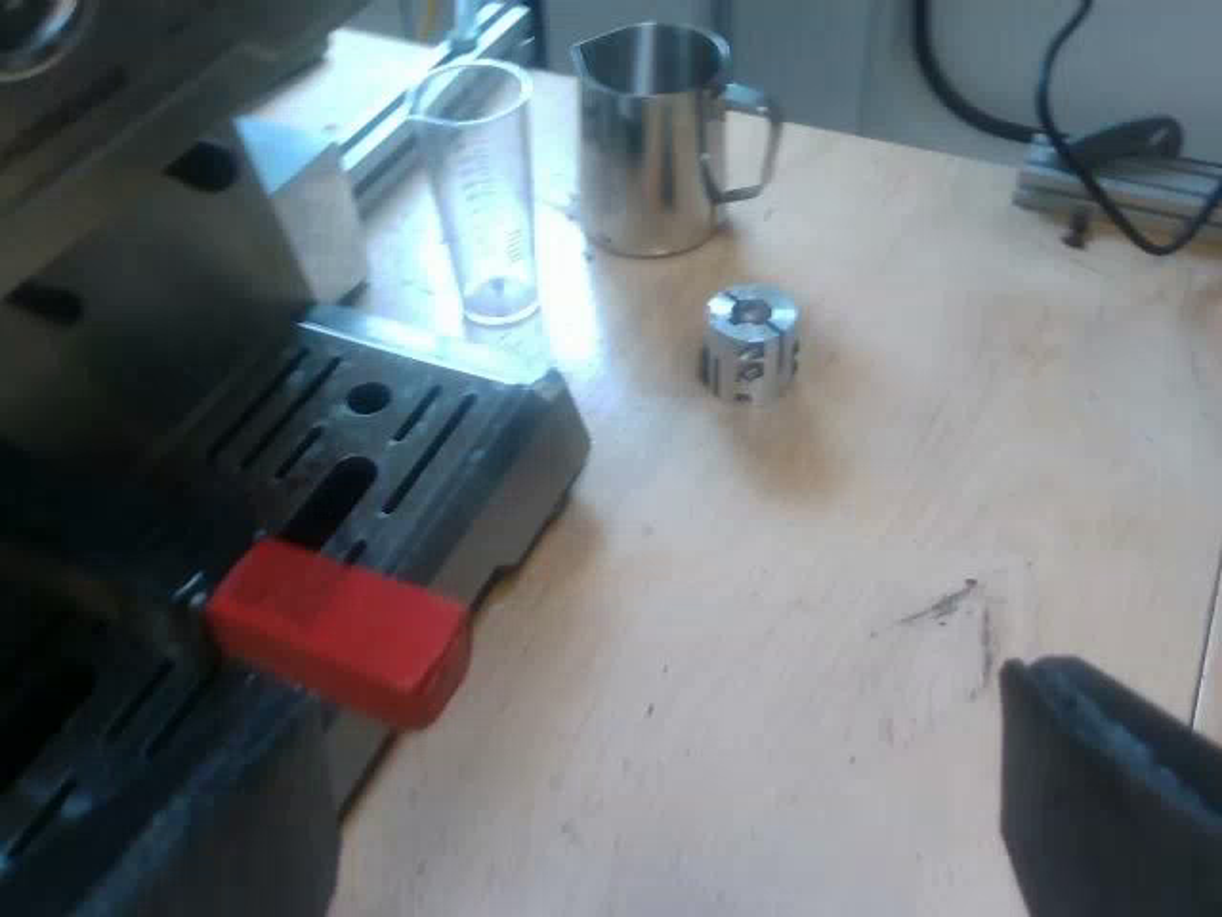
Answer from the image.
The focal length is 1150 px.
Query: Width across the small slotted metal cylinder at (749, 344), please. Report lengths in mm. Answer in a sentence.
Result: A gripper closing on the small slotted metal cylinder at (749, 344) needs an opening of about 43 mm.
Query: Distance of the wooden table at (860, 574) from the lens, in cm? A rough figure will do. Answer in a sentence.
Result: The wooden table at (860, 574) lies at roughly 46 cm from the camera.
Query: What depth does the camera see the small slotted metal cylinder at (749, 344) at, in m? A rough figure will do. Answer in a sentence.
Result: From the viewpoint of this photo, the small slotted metal cylinder at (749, 344) is 0.50 m away.
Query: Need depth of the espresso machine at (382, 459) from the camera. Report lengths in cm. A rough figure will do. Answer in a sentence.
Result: The distance from the camera to the espresso machine at (382, 459) is 44 cm.
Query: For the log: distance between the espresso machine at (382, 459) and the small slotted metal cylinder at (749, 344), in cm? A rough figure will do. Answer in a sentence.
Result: The segment joining the espresso machine at (382, 459) and the small slotted metal cylinder at (749, 344) has a length of 17 cm.
